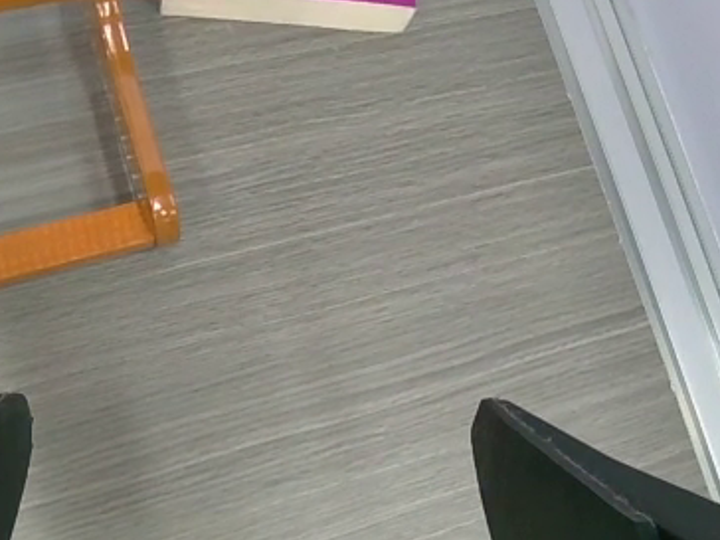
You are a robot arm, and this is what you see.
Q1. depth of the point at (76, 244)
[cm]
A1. 32.3 centimeters

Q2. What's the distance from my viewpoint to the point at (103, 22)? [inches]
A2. 13.1 inches

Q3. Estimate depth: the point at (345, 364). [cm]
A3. 36.9 centimeters

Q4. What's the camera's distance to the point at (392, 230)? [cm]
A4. 39.4 centimeters

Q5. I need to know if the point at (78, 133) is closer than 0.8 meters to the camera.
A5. Yes

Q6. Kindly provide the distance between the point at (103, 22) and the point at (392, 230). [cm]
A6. 16.6 centimeters

